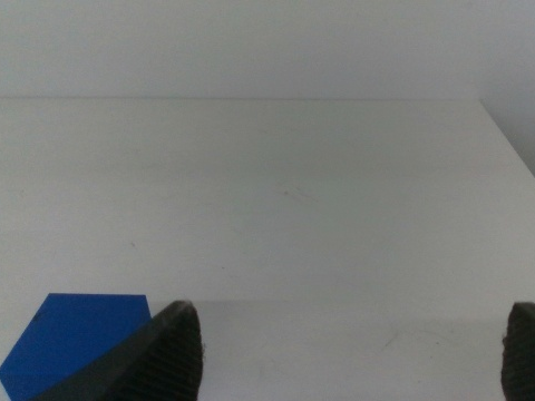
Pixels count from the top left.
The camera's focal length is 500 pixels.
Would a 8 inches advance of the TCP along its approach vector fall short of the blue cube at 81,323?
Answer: Nope.
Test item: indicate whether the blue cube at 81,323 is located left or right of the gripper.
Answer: Left.
